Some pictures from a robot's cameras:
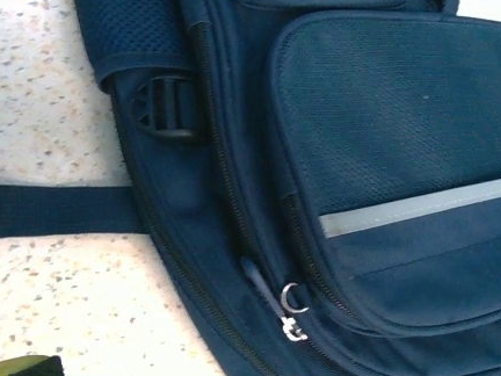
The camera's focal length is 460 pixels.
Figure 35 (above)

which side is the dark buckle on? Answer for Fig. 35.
Left

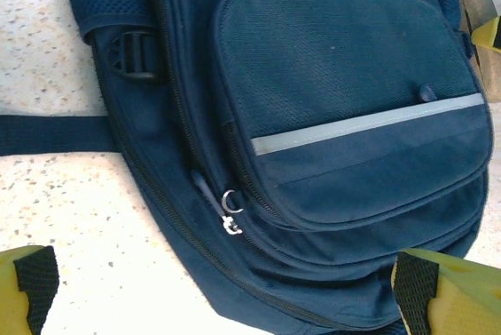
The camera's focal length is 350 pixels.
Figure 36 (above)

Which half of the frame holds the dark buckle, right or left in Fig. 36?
Left

